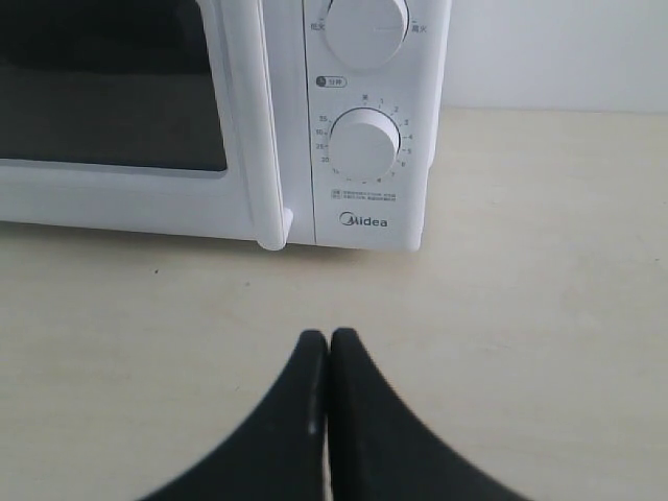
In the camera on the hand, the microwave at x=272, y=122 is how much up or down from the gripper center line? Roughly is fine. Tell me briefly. Just 22 millimetres up.
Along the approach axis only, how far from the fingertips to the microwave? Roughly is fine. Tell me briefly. Looks like 220 millimetres.
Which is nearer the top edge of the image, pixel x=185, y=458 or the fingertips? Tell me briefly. The fingertips are closer to the top edge than pixel x=185, y=458.
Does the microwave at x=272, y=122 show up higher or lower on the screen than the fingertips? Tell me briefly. The microwave at x=272, y=122 is higher in the image.
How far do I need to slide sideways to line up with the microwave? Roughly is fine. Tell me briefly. I'd say 34 millimetres to the left.
